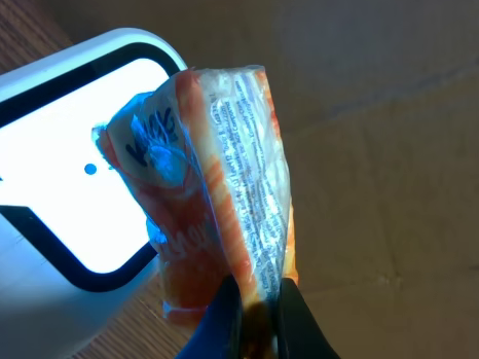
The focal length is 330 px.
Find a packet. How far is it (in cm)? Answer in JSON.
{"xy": [190, 143], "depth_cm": 7.6}
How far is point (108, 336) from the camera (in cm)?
17.7
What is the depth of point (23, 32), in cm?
18.6
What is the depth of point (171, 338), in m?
0.210
